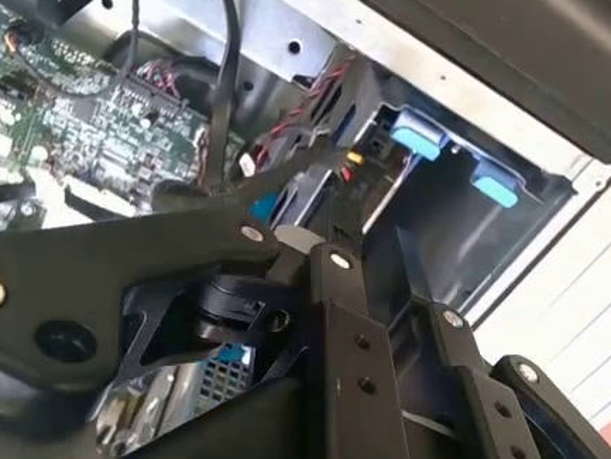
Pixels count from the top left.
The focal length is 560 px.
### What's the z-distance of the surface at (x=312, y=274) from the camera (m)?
Roughly 0.111 metres.

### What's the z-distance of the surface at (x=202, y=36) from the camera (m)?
Roughly 0.308 metres.

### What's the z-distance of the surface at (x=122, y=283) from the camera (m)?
Roughly 0.082 metres.

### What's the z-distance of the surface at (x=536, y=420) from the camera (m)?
Roughly 0.102 metres.

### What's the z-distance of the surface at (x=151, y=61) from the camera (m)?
Roughly 0.308 metres.

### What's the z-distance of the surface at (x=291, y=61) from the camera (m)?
Roughly 0.224 metres.

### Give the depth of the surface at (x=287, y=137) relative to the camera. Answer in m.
That's 0.249 metres.

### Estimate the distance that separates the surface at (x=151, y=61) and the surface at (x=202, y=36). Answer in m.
Straight line: 0.030 metres.

